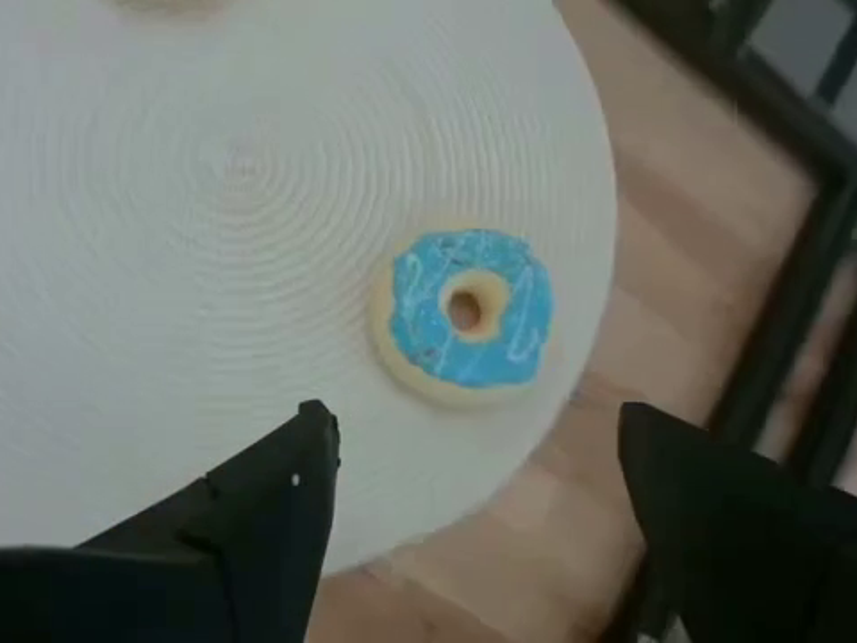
<question>What's the range from the camera to the ribbed white plate? No need to be exact. Reply in plain English.</question>
<answer>Depth: 248 millimeters.</answer>
<question>Depth estimate for the blue-iced donut, please. No need to be exact. Reply in plain English.</question>
<answer>Estimated at 246 millimeters.</answer>
<question>Quick check: the blue-iced donut wider than 47 millimeters?</question>
<answer>yes</answer>
<question>what is distance between the ribbed white plate at pixel [147, 172] and the blue-iced donut at pixel [472, 363]
No need to be exact. Reply in plain English.</question>
<answer>Approximately 161 millimeters.</answer>
